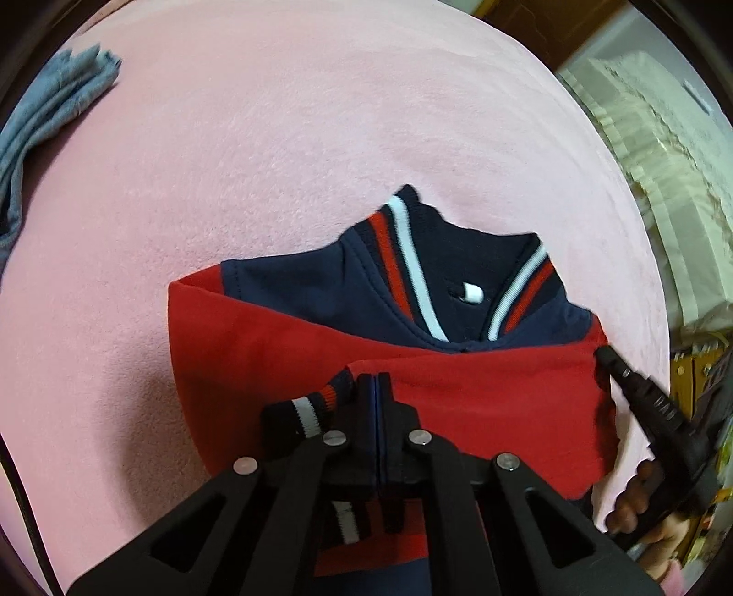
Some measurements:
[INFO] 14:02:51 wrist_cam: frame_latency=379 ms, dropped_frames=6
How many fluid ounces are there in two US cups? 16 fluid ounces
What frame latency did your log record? The log recorded a frame latency of 379 ms.
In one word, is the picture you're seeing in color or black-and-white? Color
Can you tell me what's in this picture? A red and navy garment with striped trim lies folded on a pink surface, with a black gripper in front of it, some blue fabric at the left and part of a hand at the right.
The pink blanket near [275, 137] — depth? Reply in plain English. The camera is 135 millimeters from the pink blanket near [275, 137].
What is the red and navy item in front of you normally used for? It is clothing, worn on the upper body.
